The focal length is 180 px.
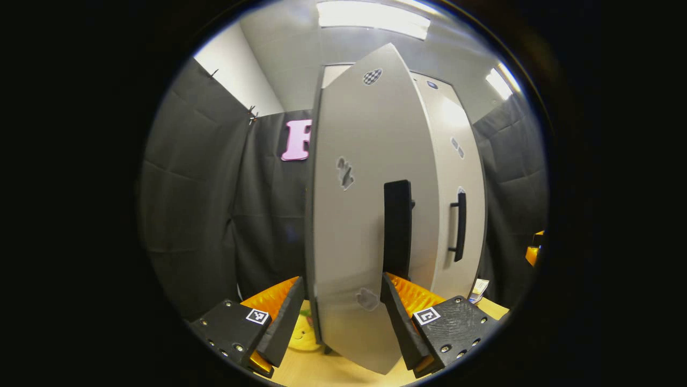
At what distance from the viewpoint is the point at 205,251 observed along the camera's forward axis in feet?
2.551

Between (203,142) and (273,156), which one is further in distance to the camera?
(273,156)

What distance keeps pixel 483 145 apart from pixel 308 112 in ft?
5.483

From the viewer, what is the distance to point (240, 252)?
1020 millimetres

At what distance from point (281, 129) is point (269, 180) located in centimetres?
49.5

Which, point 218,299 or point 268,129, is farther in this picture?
point 268,129

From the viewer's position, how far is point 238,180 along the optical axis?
1140 millimetres

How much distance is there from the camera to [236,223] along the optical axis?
3.494ft

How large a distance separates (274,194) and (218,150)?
0.572 metres

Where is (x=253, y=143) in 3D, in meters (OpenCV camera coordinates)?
(-0.738, -0.495, 1.205)

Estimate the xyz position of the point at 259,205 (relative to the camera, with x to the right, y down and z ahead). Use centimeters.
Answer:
(-57.9, 6.7, 108.8)

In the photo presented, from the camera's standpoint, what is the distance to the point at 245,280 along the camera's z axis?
3.199 ft

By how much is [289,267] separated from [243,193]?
2.233 ft

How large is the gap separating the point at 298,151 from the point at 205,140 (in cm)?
68.7

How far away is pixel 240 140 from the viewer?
1.154 metres

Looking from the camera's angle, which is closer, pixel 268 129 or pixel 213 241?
pixel 213 241

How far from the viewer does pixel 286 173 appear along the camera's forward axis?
112.1 centimetres

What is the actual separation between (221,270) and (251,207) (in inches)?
23.09

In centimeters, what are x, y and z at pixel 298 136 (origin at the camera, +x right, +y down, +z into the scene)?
(-33.3, -51.2, 118.4)

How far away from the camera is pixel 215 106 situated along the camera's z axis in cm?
79.8

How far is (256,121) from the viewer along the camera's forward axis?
4.130 feet
